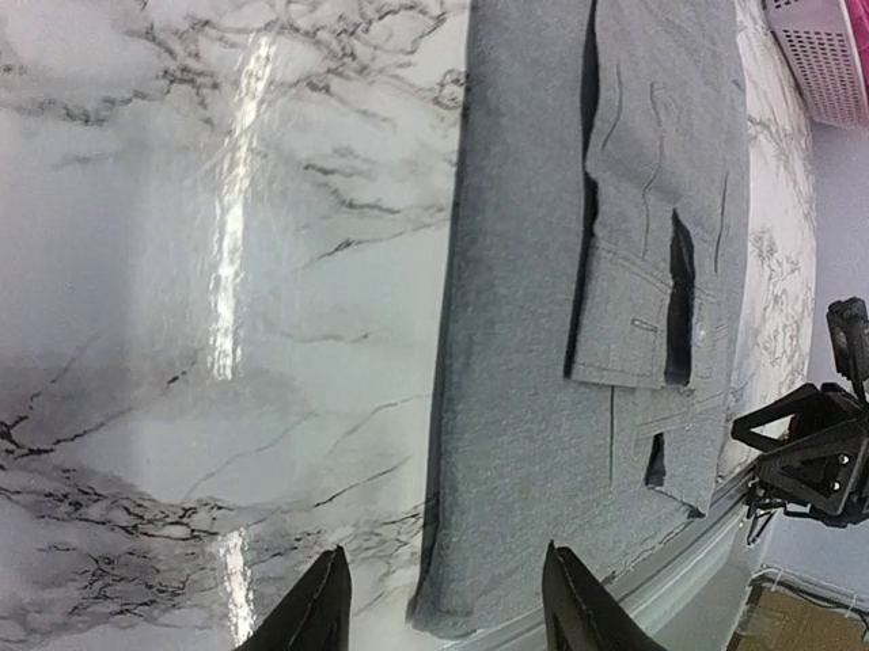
Input: How far am I from the grey garment located at x=541, y=455, measured at the fingertips?
Output: 8.5 centimeters
